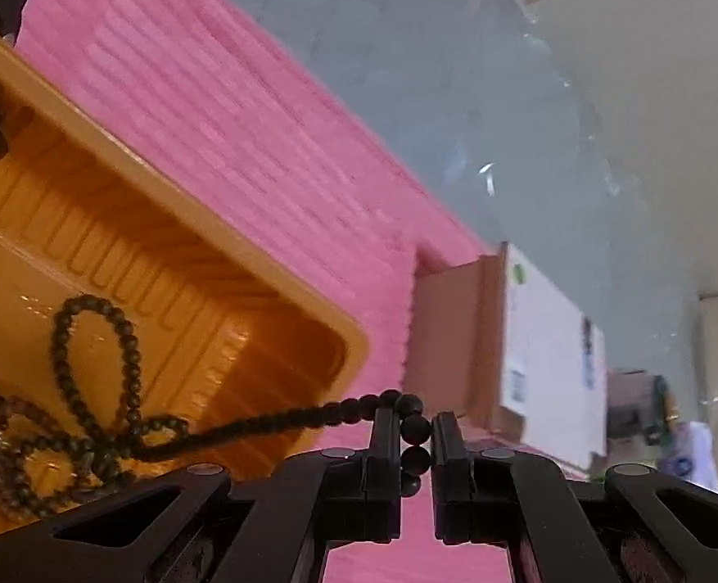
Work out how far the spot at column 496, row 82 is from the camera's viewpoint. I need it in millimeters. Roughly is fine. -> 811 millimetres
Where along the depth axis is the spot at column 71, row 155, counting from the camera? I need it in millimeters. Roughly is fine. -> 218 millimetres
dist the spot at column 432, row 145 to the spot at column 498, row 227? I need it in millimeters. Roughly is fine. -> 145 millimetres
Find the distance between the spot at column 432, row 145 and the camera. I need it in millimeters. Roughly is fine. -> 638 millimetres
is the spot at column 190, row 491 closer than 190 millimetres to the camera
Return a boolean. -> true
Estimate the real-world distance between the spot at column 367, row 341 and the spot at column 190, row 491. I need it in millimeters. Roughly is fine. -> 213 millimetres
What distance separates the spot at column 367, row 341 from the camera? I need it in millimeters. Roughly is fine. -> 293 millimetres
